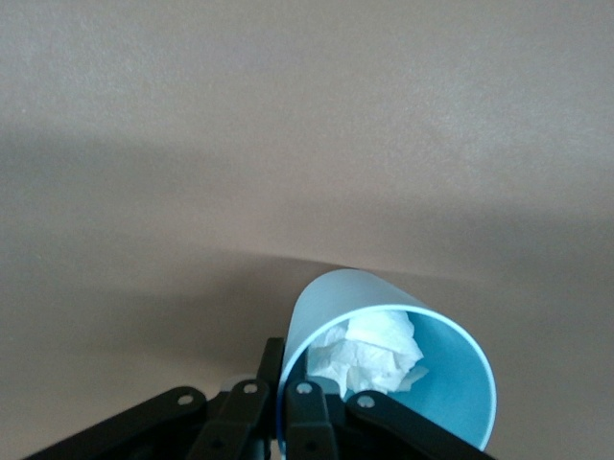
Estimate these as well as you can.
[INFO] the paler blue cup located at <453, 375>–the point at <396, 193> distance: 3 inches
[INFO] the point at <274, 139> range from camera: 7 inches
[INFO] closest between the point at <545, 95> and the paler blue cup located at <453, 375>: the paler blue cup located at <453, 375>
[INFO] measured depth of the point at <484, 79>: 7 inches
